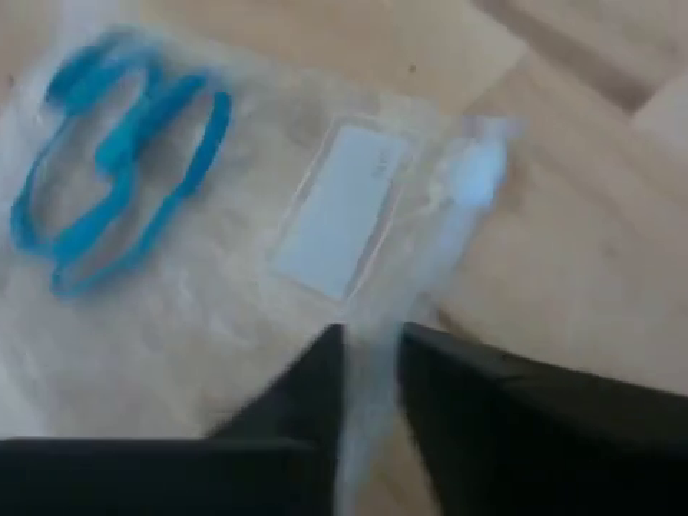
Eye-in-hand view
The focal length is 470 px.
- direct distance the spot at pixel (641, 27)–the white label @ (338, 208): 3.6 inches
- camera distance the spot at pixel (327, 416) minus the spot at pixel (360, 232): -2.0 inches
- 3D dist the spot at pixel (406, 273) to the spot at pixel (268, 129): 2.3 inches
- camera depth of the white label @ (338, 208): 5.0 inches
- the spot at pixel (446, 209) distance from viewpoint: 4.7 inches
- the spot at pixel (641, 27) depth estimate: 4.8 inches
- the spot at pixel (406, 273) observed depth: 4.6 inches
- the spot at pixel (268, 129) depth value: 5.4 inches
